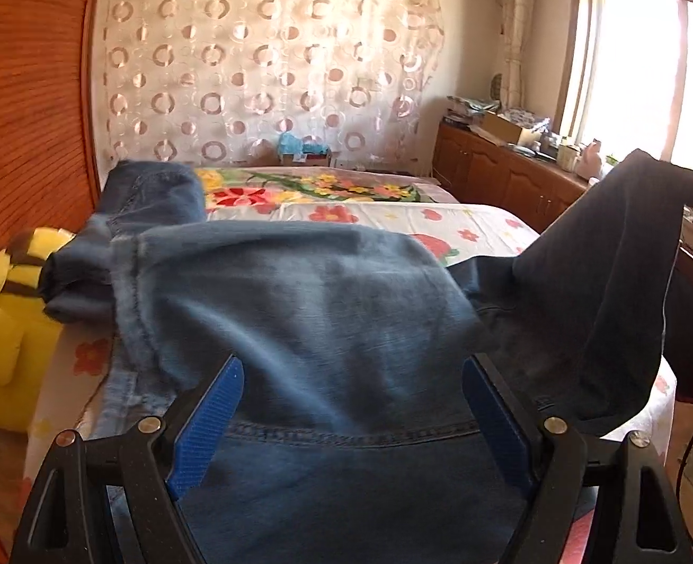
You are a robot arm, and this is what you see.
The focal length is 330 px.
(1) How far back from the lens is the spot at pixel (568,147)?
Solution: As far as I can tell, the spot at pixel (568,147) is 1438 mm from the camera.
(2) At which pixel can you see a bed, and how far away, in millimetres?
Solution: (487,226), 505 mm
(3) depth from camera for the spot at pixel (412,54)
Solution: In this image, the depth of the spot at pixel (412,54) is roughly 1790 mm.
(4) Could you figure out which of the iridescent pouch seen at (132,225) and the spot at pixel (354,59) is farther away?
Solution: This photo doesn't show any iridescent pouch.
